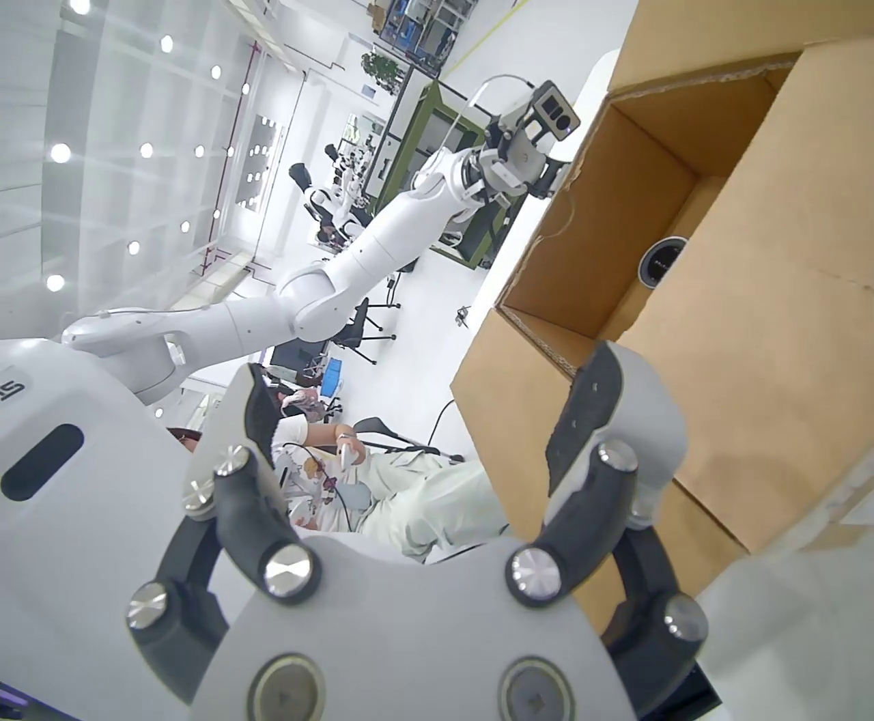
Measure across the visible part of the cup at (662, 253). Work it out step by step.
Real size ≈ 5.1 cm
Opposite edges: (641, 283), (675, 236)
Size in the image = √((675 − 641)² + (283 − 236)²) = 58 px
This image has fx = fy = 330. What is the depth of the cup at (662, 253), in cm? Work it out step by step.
Depth = focal length × real size / size in the image = 330 × 5.1 / 58 = 29.0 cm
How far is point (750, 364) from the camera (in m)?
0.145
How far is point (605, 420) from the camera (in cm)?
8.0
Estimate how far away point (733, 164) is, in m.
0.287
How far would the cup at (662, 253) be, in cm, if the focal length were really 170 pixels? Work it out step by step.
Depth = focal length × real size / size in the image = 170 × 5.1 / 58 = 14.9 cm
